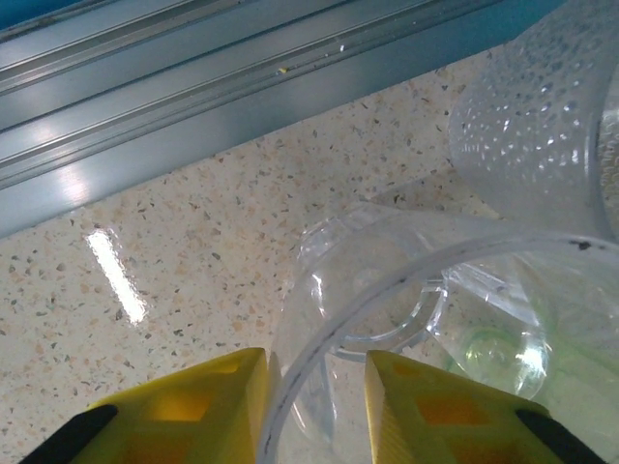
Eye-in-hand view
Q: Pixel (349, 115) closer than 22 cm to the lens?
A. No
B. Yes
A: B
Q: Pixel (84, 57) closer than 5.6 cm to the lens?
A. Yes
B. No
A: B
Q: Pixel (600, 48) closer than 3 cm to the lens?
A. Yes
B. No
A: B
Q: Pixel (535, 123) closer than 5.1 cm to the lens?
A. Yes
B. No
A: B
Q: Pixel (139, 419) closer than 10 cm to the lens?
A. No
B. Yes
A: B
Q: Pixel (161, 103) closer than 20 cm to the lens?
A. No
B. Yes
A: B
